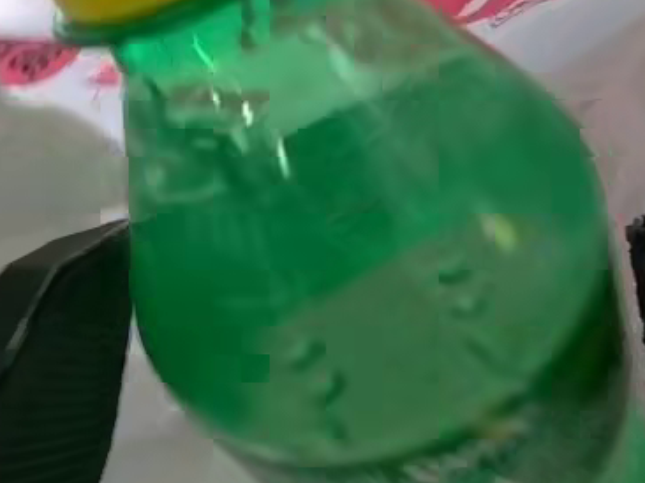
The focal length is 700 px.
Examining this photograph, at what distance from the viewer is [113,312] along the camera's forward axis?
84 mm

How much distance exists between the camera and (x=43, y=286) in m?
0.071

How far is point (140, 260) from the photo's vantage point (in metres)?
0.086

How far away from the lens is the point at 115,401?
88mm

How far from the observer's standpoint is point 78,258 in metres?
0.077

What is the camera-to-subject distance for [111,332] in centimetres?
8.4

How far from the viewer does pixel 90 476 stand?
0.079 metres
